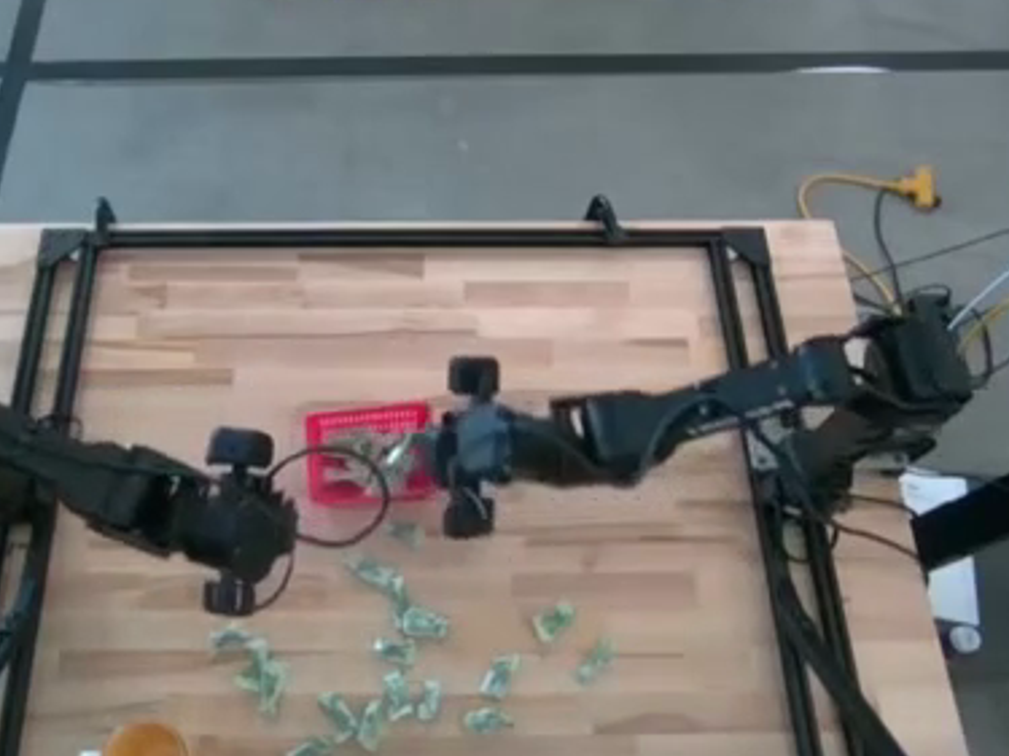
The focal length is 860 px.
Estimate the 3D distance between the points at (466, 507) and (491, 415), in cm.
14.8
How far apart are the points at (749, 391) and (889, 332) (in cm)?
12.1
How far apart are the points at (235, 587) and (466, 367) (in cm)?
31.8
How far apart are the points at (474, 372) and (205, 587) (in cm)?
34.7
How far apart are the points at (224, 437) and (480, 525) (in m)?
0.280
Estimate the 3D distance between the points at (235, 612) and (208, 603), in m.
0.033
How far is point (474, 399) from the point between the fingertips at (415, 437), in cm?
9.9
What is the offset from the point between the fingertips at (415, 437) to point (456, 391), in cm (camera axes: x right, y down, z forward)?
3.8, -5.4, -8.1
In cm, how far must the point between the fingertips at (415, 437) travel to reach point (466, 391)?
11.3
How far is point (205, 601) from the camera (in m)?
0.858
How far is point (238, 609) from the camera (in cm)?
84.2
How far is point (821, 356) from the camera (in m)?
0.673
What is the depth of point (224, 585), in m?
0.851
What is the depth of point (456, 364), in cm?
87.9
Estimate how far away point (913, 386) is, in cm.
67.1
